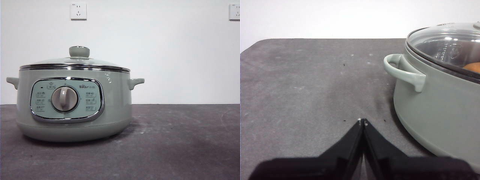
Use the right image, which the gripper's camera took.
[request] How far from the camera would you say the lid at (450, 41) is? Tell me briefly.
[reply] 31.9 centimeters, roughly.
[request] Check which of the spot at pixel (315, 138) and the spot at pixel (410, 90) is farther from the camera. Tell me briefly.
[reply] The spot at pixel (315, 138) lies farther out.
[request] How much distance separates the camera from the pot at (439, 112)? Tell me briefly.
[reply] Roughly 20.0 centimeters from the viewpoint.
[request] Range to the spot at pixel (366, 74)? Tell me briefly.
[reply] It's 46.3 centimeters away.
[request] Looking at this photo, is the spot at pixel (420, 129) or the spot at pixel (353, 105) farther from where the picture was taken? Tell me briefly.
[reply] The spot at pixel (353, 105) is farther.
